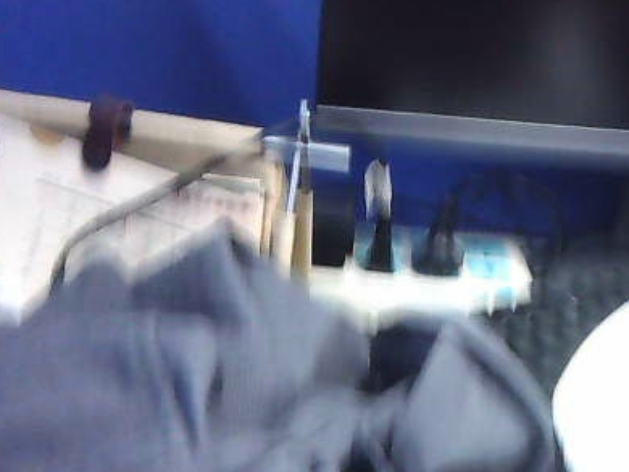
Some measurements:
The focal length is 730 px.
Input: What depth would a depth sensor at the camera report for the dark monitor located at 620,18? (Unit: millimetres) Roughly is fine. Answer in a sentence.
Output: Its depth is about 446 millimetres.
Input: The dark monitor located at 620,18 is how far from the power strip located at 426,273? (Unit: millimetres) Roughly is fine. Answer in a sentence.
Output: That's roughly 210 millimetres.
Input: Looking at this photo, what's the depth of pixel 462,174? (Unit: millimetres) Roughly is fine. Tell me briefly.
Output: Roughly 604 millimetres.
